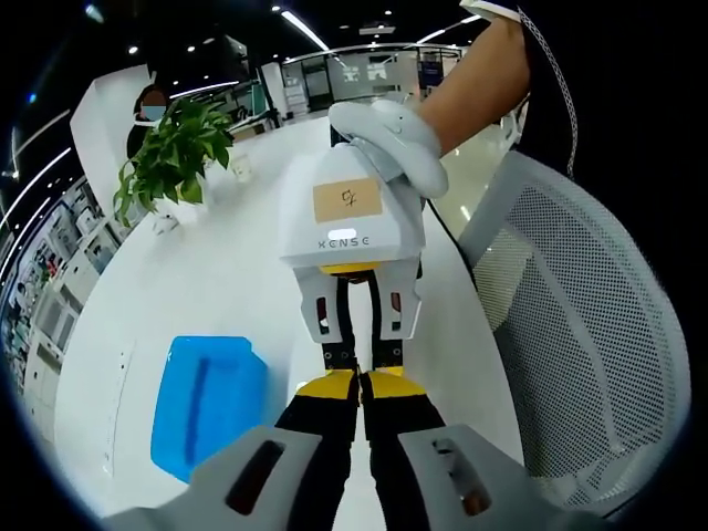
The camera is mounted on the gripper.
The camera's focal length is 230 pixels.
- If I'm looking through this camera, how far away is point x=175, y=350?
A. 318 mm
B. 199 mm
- B.
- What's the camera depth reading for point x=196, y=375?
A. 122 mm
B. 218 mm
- B.
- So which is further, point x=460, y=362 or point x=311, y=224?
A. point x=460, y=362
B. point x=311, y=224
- A.
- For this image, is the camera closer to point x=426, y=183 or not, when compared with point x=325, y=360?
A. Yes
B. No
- A.
